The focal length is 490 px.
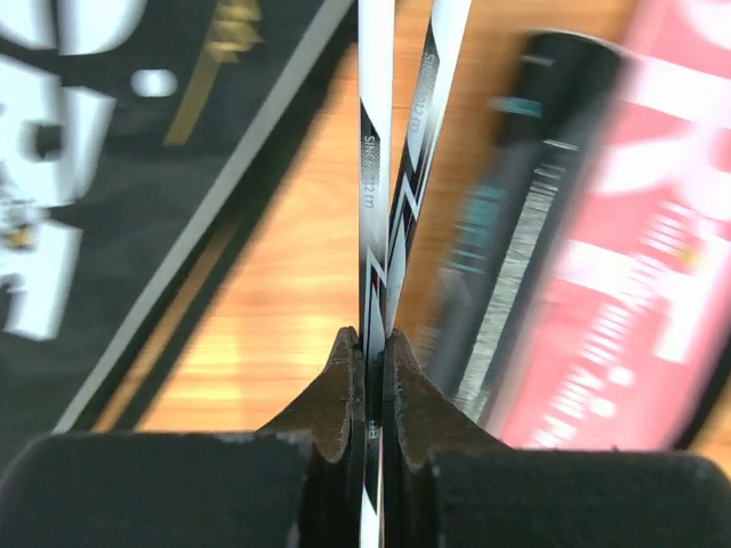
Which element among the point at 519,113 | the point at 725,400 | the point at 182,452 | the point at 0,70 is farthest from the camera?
the point at 725,400

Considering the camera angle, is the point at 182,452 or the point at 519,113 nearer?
the point at 182,452

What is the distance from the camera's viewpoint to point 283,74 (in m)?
0.301

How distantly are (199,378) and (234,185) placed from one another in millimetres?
147

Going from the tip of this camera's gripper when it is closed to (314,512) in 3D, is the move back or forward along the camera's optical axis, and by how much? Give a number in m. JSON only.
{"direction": "back", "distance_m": 0.112}

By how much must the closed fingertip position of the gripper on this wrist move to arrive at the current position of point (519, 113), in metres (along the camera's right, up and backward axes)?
(0.085, 0.111, -0.132)

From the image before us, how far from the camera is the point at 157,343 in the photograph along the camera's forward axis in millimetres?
360

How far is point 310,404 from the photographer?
0.088 m

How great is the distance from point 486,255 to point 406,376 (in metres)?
0.216

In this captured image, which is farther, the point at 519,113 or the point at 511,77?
the point at 511,77

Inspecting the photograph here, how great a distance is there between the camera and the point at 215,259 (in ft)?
1.124

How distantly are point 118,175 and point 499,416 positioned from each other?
0.298m

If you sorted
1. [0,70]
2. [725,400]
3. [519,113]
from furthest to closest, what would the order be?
1. [725,400]
2. [0,70]
3. [519,113]

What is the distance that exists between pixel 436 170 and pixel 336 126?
7.2cm

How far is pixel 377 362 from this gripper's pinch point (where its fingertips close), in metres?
0.035

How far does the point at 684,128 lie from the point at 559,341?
152mm

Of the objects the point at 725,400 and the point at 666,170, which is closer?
the point at 666,170

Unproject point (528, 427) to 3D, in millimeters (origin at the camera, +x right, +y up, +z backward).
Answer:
(111, -105, -330)

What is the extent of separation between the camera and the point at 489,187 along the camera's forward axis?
301 mm

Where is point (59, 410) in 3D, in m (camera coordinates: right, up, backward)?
(-0.220, -0.099, -0.358)

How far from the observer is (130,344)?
1.149 feet

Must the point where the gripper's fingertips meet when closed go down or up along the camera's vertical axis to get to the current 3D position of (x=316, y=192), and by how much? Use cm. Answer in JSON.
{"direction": "up", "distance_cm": 7.3}

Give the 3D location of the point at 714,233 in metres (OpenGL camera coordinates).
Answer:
(0.217, 0.025, -0.297)

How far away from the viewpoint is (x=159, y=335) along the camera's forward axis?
359 mm

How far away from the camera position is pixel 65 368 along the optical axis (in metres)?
0.352

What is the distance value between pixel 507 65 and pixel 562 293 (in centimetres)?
15.1

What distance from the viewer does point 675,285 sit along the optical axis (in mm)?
305
